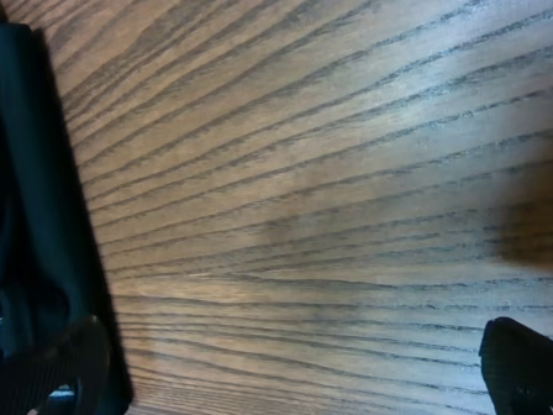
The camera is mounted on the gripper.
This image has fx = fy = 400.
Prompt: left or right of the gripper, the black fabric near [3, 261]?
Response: left

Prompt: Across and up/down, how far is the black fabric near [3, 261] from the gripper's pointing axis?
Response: left 5.8 inches, down 1.8 inches

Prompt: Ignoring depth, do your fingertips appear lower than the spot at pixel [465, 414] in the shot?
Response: no

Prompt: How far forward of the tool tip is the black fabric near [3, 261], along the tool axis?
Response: 3.8 inches

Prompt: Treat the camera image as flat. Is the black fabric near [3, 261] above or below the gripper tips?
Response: above

